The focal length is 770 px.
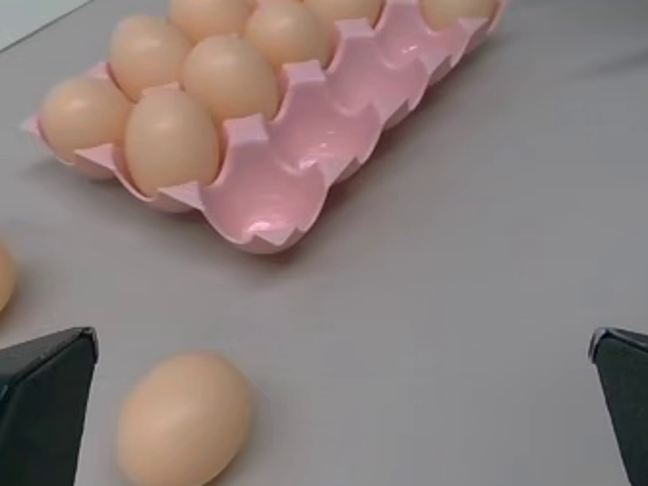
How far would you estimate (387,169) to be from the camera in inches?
14.08

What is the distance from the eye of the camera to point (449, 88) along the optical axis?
1.336 feet

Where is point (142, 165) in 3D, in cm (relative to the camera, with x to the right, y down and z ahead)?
(-7.4, -3.1, 30.7)

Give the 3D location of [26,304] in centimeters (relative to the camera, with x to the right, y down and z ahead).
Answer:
(-11.7, 2.4, 28.9)

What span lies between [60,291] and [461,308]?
0.16 meters

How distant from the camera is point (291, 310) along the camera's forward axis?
29.1 cm

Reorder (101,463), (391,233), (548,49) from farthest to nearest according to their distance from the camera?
(548,49)
(391,233)
(101,463)

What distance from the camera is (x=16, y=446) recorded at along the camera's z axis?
0.07 meters

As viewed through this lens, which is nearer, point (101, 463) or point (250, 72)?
point (101, 463)

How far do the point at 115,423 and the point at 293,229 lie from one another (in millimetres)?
98

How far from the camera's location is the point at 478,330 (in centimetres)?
28.6

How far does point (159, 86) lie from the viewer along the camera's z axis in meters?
0.35

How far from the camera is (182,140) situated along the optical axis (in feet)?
1.01

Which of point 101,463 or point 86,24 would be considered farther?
point 86,24

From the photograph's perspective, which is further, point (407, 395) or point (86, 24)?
point (86, 24)

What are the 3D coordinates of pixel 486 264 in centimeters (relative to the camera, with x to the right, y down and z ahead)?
(6.5, 0.9, 31.2)

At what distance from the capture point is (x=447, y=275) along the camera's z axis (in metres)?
0.31

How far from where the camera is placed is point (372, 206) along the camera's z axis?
338 millimetres

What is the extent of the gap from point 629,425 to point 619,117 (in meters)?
0.32

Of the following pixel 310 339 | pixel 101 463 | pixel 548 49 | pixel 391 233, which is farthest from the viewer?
pixel 548 49

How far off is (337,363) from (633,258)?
13.4 cm

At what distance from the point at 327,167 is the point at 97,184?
0.11 metres

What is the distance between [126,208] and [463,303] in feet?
0.49
